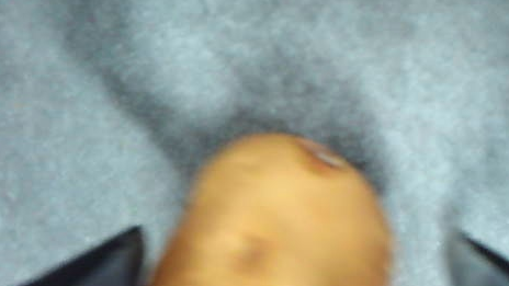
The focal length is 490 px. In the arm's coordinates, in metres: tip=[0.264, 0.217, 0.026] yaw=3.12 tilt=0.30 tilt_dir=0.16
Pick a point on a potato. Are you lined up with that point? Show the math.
Potato: at (267, 264)
Going straight down, the gripper lands at: (303, 238)
Gap right in the picture ≈ 0.001 m
Gap up in the picture ≈ 0.012 m (as if seen from straight overhead; perspective puts the point's pixel below the landing spot)
Picture right, in the arm's axes = (cos(yaw), sin(yaw)) = (cos(3.12), sin(3.12)) = (-1.000, 0.022)
Picture up, in the arm's axes = (-sin(yaw), cos(yaw)) = (-0.022, -1.000)
Move = gap right * picture right + gap up * picture up = 0.001 * (-1.000, 0.022) + 0.012 * (-0.022, -1.000) = (-0.001, -0.012) m
New position = tip + move = (0.264, 0.217) + (-0.001, -0.012) = (0.263, 0.205) m
Distance to move = sqrt((-0.001)^2 + (-0.012)^2) = 0.012 m
Lined up (within 0.02 m)? 0.012 < 0.02, so yes
